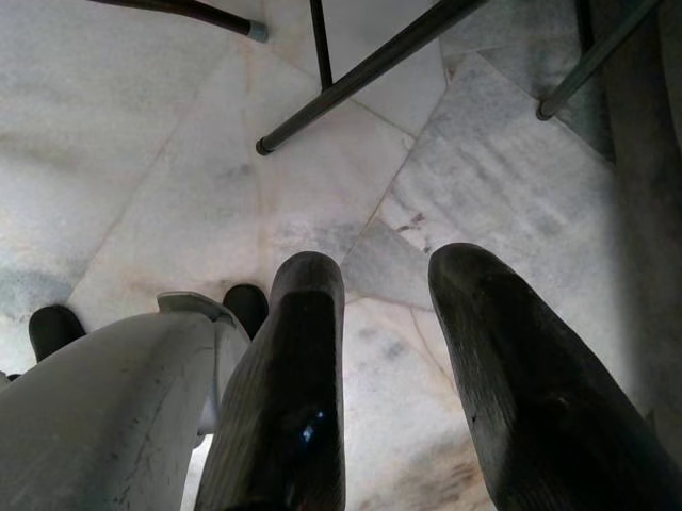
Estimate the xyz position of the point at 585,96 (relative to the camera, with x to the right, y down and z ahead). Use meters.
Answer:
(0.380, -0.240, 0.662)

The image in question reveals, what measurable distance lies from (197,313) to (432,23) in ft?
0.921

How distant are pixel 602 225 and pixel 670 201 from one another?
0.178 m

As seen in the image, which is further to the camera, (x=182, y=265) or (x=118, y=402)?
(x=182, y=265)

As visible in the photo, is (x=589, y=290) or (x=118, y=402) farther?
(x=589, y=290)

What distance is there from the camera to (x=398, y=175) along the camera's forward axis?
646 mm

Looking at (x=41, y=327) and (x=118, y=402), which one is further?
(x=41, y=327)

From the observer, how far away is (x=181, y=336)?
0.223 metres

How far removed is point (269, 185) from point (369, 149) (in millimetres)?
158

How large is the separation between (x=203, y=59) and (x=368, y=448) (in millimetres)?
626

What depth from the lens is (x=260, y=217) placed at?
2.083ft

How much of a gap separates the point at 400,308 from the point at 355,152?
0.793 ft

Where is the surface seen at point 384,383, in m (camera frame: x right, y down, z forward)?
(0.066, 0.198, 0.644)

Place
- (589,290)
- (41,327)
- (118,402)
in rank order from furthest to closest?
1. (589,290)
2. (41,327)
3. (118,402)

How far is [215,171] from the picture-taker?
0.631 m

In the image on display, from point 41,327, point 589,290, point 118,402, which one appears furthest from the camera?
point 589,290

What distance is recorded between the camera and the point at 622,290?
2.184ft

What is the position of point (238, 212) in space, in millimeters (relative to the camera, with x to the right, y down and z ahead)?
(-149, -57, 633)

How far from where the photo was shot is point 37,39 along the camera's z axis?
1.992ft

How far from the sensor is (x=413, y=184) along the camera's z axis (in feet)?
2.123

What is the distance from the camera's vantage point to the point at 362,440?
2.109ft

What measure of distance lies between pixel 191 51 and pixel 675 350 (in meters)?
0.759

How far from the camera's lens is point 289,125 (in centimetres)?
53.8
